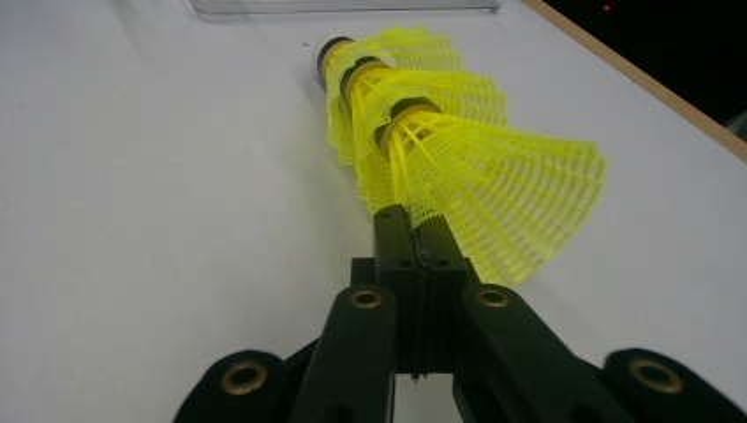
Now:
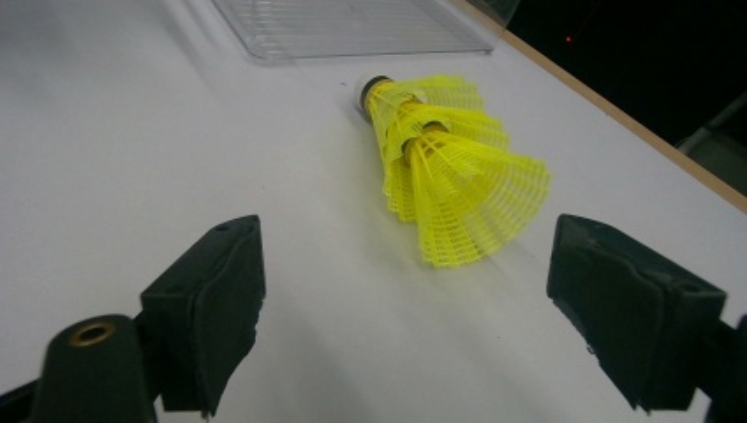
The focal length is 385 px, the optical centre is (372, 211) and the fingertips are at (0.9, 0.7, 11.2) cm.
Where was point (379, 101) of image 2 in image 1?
[334, 69]
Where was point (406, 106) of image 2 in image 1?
[368, 75]
